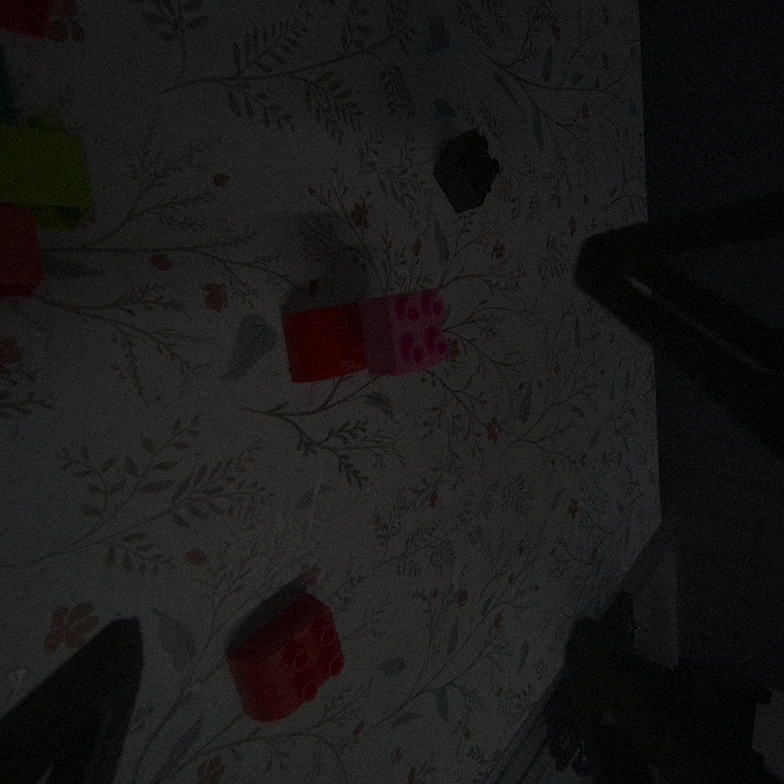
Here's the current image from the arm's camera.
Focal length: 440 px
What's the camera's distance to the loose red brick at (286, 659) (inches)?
7.8
